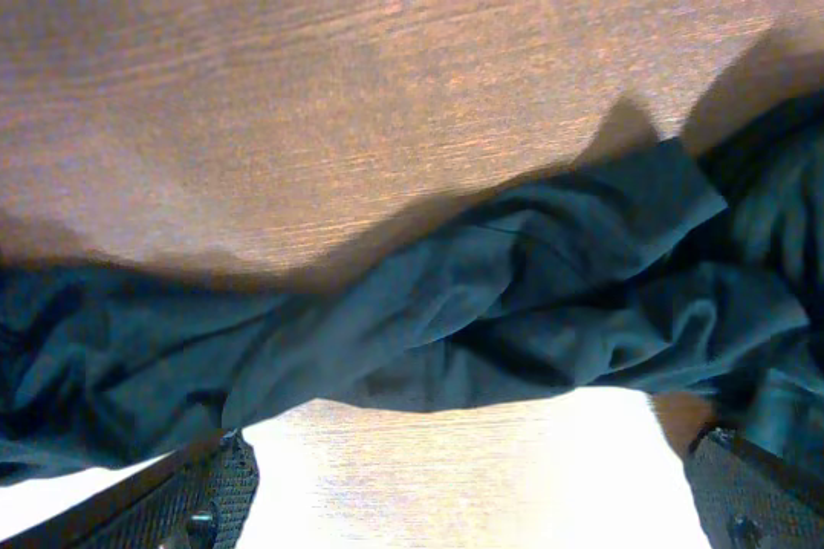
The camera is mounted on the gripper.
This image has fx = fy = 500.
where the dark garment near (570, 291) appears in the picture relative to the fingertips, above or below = Above
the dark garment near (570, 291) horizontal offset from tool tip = Right: 50 mm
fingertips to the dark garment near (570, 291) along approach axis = 160 mm
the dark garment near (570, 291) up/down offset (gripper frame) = Down: 45 mm
